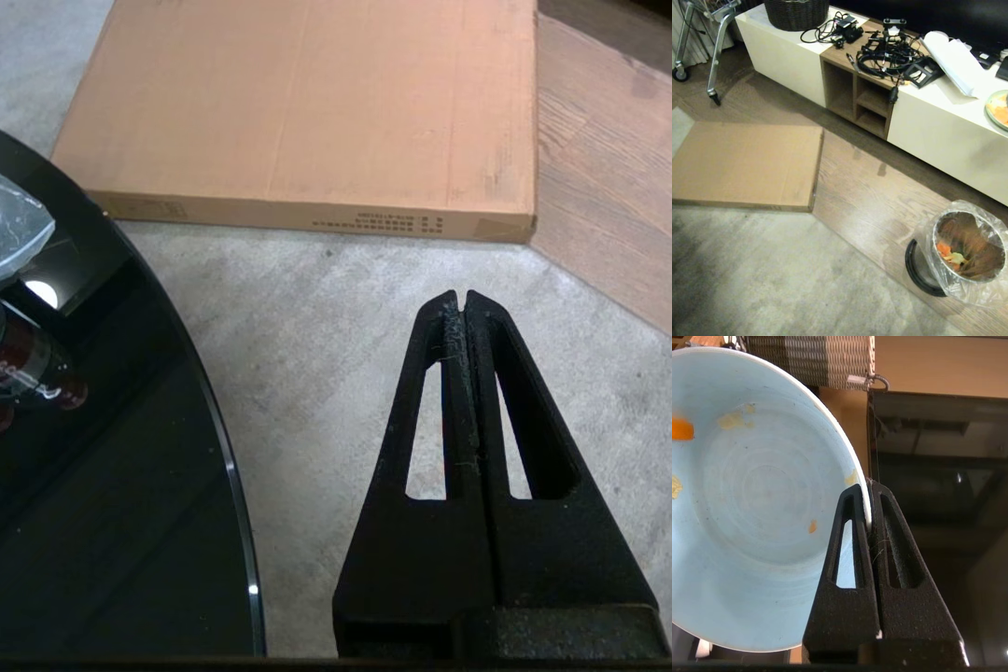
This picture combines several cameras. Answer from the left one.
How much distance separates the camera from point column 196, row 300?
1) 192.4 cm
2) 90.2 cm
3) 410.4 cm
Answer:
2
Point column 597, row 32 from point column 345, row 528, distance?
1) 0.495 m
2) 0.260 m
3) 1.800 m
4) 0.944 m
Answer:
4
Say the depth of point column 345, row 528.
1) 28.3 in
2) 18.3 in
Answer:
1
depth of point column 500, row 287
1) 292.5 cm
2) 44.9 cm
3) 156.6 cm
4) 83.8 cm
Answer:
4
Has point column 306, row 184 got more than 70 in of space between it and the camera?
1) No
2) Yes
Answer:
1
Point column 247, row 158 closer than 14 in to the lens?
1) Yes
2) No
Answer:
2
